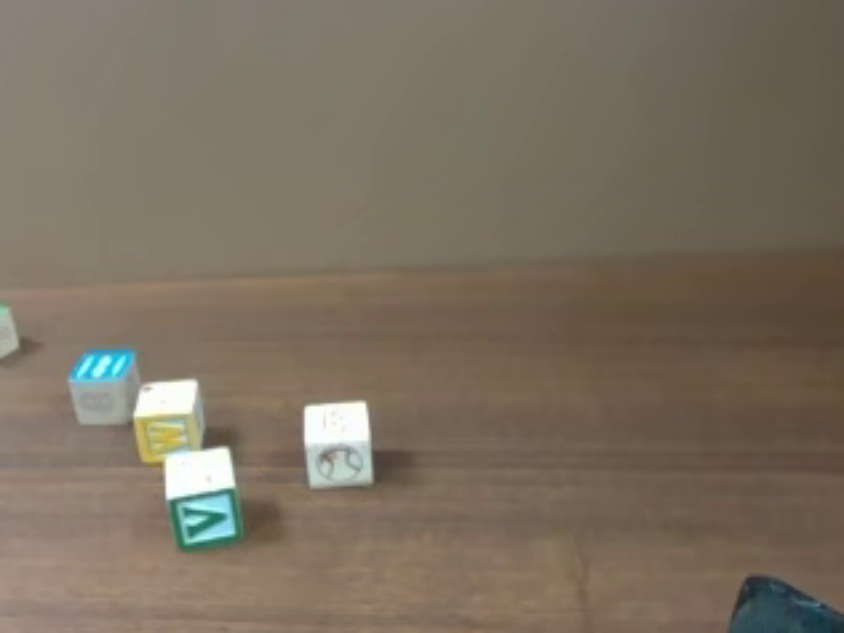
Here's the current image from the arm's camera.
Must the green-faced cube seen at 201,498 go left or right to be in the horizontal centre of the picture?

right

Is the green-faced cube seen at 201,498 more than 3in wide?

no

